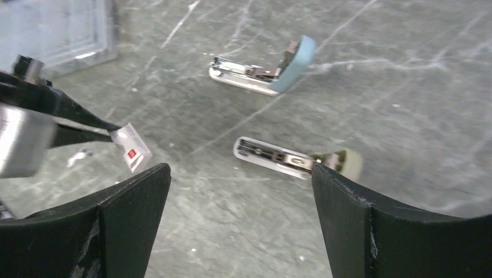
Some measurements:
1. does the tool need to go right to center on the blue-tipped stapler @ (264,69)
Yes
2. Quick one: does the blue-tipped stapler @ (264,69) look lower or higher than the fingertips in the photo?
In the photo, the blue-tipped stapler @ (264,69) appears higher than the fingertips.
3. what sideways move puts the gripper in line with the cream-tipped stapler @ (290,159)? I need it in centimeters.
Close to 5.1 centimeters right.
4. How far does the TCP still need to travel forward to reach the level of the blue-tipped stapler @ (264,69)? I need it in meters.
0.183 meters more.
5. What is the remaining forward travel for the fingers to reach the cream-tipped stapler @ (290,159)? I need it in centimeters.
That'd be 8.4 centimeters.
